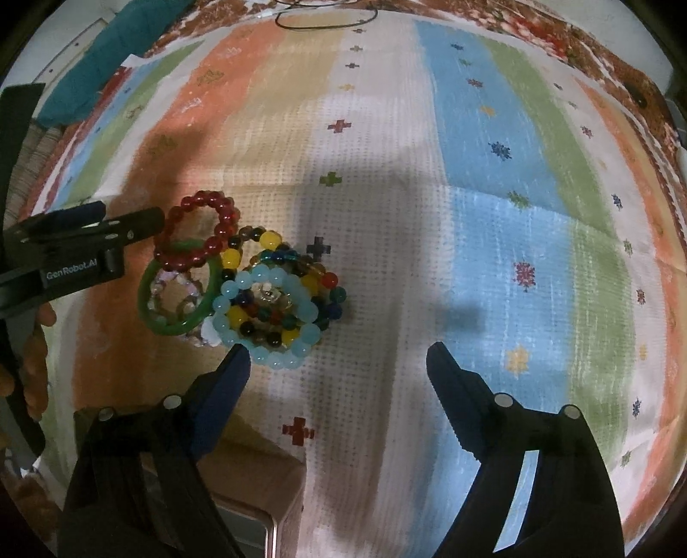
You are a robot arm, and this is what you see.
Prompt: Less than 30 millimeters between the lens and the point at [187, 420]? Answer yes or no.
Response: no

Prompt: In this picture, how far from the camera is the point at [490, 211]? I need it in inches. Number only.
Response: 6.4

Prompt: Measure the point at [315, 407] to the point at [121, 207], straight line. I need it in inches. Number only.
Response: 10.1

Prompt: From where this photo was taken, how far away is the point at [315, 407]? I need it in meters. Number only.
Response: 0.142

